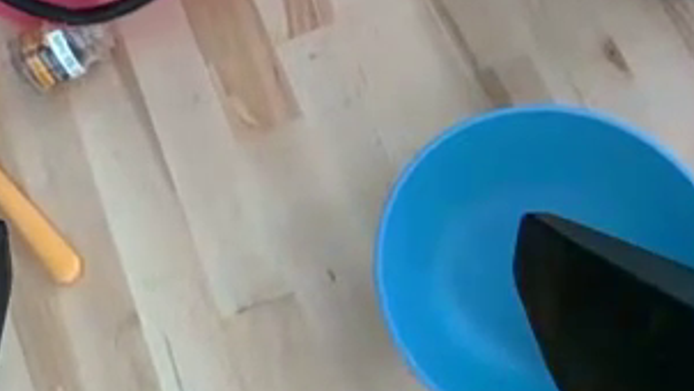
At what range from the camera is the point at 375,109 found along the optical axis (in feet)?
1.465

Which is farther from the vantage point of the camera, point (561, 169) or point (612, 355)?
point (561, 169)

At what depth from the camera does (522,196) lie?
1.370 ft

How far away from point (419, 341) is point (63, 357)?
20.9 cm

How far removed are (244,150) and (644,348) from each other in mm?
370

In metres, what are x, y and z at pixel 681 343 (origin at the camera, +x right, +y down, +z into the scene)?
(0.033, 0.015, 0.085)

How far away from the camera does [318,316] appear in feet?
1.402

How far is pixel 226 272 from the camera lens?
0.434 meters

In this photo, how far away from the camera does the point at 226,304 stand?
1.413ft

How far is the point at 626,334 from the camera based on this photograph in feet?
0.306

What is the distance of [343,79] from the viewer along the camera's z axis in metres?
0.451

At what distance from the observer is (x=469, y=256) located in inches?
16.49

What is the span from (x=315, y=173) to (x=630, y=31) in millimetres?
193

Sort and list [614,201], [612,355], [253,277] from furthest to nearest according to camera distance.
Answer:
1. [253,277]
2. [614,201]
3. [612,355]

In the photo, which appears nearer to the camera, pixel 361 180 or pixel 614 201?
pixel 614 201

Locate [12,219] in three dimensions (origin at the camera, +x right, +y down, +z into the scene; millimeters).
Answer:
(-206, 16, 440)

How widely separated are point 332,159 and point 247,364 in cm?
12.5

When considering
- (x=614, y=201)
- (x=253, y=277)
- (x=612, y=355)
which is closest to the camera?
(x=612, y=355)

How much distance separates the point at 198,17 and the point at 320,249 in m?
0.165

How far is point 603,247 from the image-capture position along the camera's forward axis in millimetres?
101

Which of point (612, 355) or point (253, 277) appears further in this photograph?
point (253, 277)

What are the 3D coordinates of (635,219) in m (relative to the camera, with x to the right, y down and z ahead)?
(0.137, 0.010, 0.396)

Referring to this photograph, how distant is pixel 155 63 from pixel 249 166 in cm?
9.2
